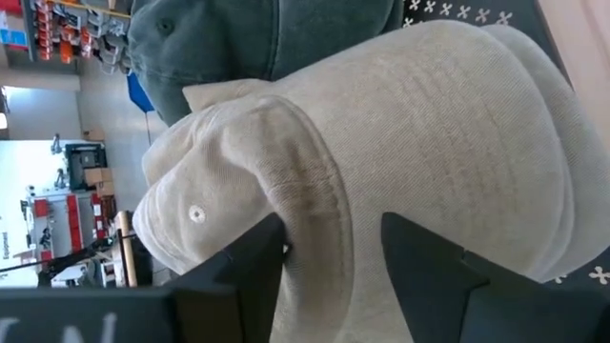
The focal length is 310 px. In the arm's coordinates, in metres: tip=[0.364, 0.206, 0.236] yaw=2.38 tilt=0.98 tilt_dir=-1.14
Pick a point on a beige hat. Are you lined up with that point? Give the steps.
Beige hat: pixel (400, 143)
Going straight down, the gripper lands at: (335, 228)
Error right in the picture ≈ 0.014 m
Error up in the picture ≈ 0.030 m
Picture right, in the arm's axes = (cos(yaw), sin(yaw)) = (cos(2.38), sin(2.38)) = (-0.724, 0.690)
Picture up, in the arm's axes = (-sin(yaw), cos(yaw)) = (-0.690, -0.724)
Move = error right · picture right + error up · picture up = 0.014 · (-0.724, 0.690) + 0.030 · (-0.690, -0.724) = (-0.031, -0.012) m
Goal = tip + move = (0.364, 0.206) + (-0.031, -0.012) = (0.333, 0.194) m
Length of the move = √((-0.031)² + (-0.012)²) = 0.033 m
Lined up (within 0.02 m)? 0.033 ≥ 0.02, so no
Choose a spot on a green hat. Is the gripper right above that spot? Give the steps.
Green hat: pixel (249, 38)
Going straight down, the gripper lands at: (335, 228)
Error right in the picture ≈ -0.106 m
Error up in the picture ≈ 0.106 m
Picture right, in the arm's axes = (cos(yaw), sin(yaw)) = (cos(2.38), sin(2.38)) = (-0.724, 0.690)
Picture up, in the arm's axes = (-sin(yaw), cos(yaw)) = (-0.690, -0.724)
Move = error right · picture right + error up · picture up = -0.106 · (-0.724, 0.690) + 0.106 · (-0.690, -0.724) = (0.004, -0.150) m
Goal = tip + move = (0.364, 0.206) + (0.004, -0.150) = (0.368, 0.056) m
Length of the move = √(0.004² + (-0.150)²) = 0.150 m
Lined up (within 0.02 m)? 0.150 ≥ 0.02, so no
